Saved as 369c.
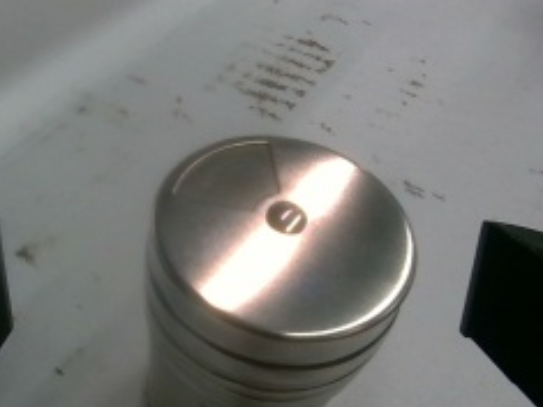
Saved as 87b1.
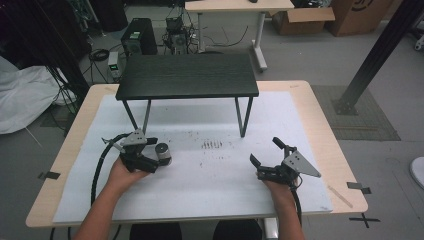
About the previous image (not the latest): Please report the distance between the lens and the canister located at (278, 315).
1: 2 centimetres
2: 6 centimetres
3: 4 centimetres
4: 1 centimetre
2: 6 centimetres
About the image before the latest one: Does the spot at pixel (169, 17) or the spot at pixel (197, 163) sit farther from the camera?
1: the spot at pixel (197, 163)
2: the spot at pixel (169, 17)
2: the spot at pixel (169, 17)
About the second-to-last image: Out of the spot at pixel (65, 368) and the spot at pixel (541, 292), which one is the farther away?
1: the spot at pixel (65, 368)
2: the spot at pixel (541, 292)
1: the spot at pixel (65, 368)
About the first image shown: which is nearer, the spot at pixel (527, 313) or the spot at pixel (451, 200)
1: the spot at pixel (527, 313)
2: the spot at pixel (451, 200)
1: the spot at pixel (527, 313)
